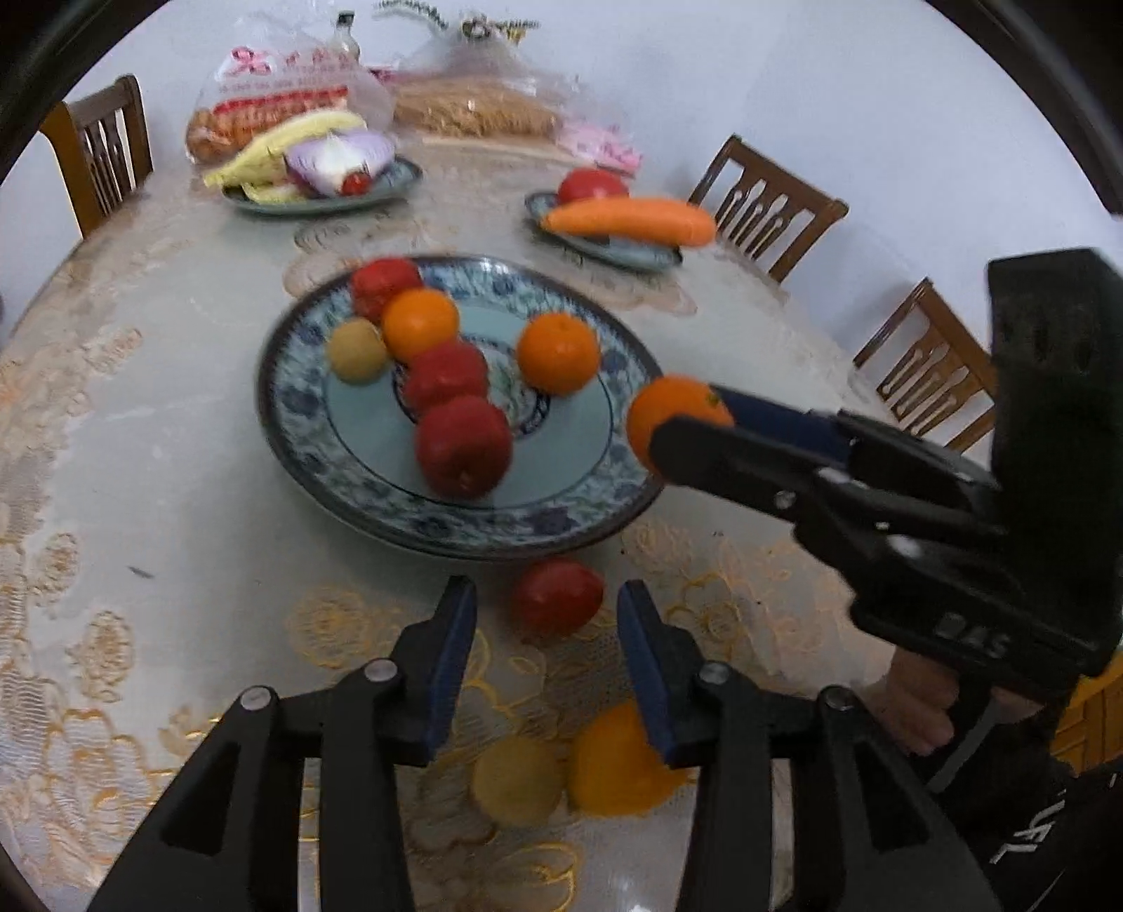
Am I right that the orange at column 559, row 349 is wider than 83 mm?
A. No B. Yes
A
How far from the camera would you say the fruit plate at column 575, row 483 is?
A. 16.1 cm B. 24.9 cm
A
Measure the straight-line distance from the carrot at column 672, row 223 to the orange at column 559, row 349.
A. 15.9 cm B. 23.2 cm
B
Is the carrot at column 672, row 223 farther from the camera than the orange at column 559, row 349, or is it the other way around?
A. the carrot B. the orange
A
